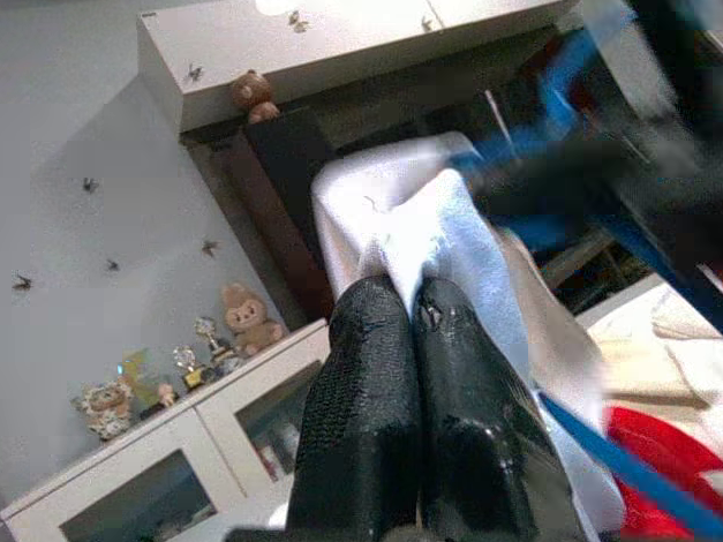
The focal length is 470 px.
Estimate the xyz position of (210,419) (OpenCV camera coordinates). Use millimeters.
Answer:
(-329, 323, 1016)

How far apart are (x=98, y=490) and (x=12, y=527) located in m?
0.137

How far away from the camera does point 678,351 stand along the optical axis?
38.7 cm

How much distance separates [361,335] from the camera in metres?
0.069

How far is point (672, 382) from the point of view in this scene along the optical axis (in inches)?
13.96

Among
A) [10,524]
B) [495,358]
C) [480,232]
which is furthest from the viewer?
[10,524]

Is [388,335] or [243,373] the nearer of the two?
[388,335]

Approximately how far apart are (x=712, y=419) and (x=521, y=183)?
0.744 ft

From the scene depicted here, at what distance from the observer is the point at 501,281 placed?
0.380 ft

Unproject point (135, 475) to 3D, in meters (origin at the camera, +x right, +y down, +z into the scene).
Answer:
(-0.455, 0.413, 0.938)

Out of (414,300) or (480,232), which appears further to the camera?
(480,232)

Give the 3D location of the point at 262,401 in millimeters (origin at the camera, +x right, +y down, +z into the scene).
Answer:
(-228, 301, 1075)

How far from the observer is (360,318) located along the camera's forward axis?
7.2cm

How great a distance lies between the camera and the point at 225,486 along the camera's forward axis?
0.993m

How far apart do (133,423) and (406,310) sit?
1.313 metres

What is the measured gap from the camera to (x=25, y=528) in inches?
33.61

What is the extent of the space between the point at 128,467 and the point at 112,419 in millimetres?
289

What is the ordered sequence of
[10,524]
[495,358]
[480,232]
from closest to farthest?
[495,358] < [480,232] < [10,524]

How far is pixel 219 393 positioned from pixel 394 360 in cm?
105.6

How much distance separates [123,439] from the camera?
3.119 ft

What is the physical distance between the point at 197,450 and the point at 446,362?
1061 millimetres

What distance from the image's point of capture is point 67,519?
880 mm

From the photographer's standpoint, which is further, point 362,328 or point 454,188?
point 454,188
